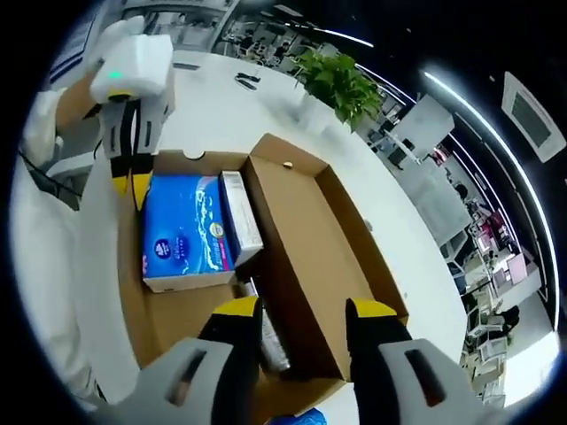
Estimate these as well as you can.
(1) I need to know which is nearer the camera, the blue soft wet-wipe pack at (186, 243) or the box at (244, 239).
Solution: The blue soft wet-wipe pack.
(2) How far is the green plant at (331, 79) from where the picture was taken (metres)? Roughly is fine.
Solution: 0.47 metres.
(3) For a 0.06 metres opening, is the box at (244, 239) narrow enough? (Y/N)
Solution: Y.
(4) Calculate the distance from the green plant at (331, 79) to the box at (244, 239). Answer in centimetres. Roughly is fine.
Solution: 56 centimetres.
